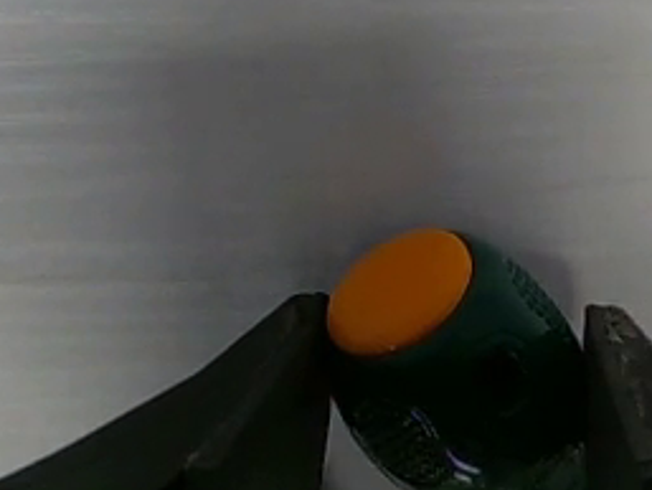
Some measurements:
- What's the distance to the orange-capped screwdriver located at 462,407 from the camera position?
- 13.4 cm.
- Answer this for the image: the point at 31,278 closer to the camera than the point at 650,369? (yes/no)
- No.
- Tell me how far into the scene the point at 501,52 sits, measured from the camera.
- 13.7 cm.
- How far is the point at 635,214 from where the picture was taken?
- 15.0 cm.
